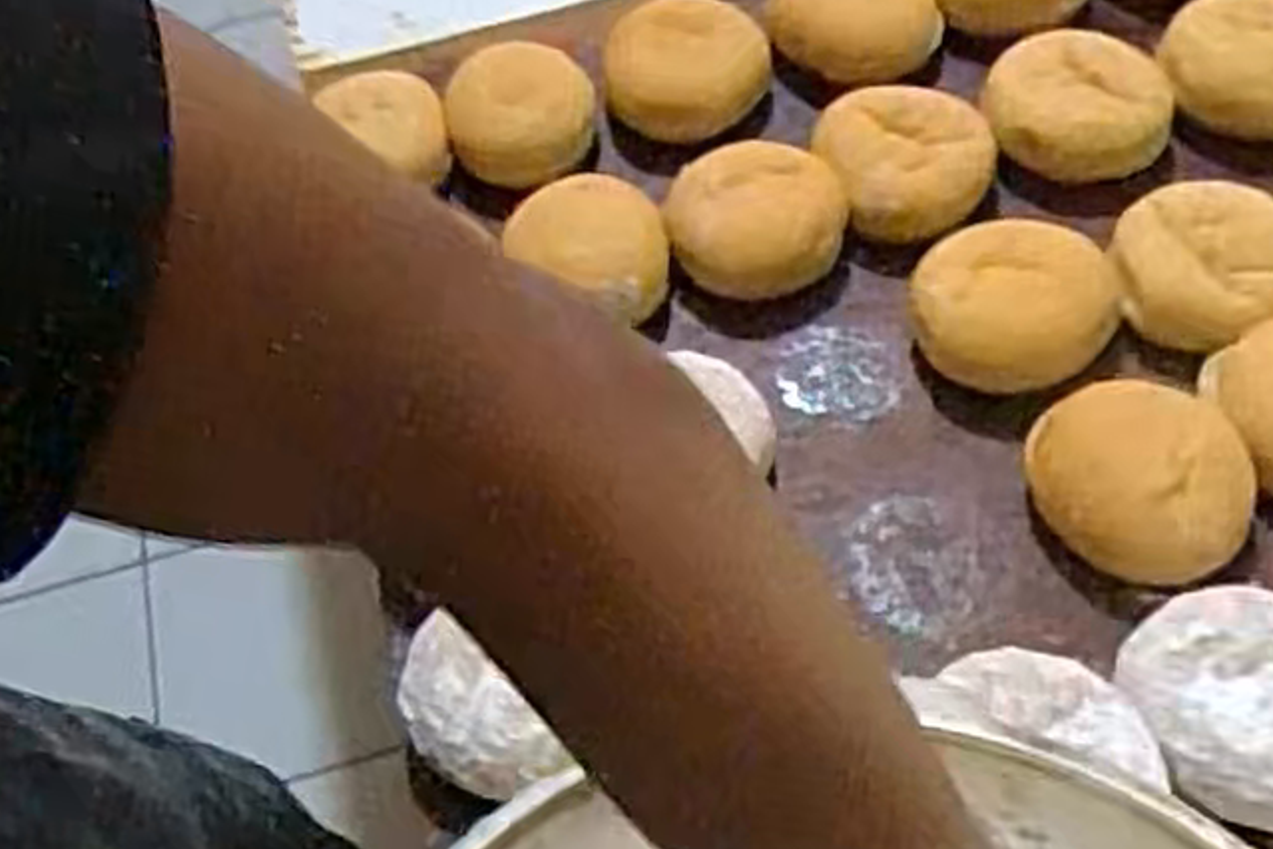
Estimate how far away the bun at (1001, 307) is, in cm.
67.0
